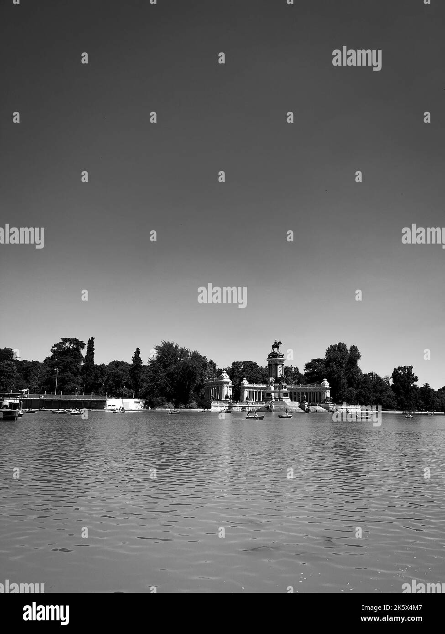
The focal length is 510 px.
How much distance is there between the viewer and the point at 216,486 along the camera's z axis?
15.8 metres

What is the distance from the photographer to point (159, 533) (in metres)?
10.5

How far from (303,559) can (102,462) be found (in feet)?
45.8

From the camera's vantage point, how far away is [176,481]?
16.6m

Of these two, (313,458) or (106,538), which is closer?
(106,538)

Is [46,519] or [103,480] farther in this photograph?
[103,480]

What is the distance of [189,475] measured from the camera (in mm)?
18109

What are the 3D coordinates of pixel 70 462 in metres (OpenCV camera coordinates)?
(-6.15, 5.92, 20.77)

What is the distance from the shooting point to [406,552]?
9508 millimetres

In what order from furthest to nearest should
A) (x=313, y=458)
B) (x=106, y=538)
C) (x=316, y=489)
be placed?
(x=313, y=458)
(x=316, y=489)
(x=106, y=538)

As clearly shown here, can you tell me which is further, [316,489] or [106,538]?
[316,489]

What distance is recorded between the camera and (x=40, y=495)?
13938 millimetres

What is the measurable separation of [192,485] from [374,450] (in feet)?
51.4

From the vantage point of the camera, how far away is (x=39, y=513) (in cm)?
1194

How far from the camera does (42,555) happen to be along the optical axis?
907cm

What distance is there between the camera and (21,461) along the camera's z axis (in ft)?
68.1

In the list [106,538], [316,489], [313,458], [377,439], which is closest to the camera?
[106,538]

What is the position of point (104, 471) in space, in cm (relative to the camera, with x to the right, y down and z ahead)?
(-427, 560, 1847)

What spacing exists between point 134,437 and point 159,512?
23.5 meters

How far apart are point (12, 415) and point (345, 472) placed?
47.7 metres

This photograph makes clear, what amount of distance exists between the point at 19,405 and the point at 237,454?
172ft

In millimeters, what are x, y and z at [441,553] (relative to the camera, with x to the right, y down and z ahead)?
(4050, 4375, 9453)
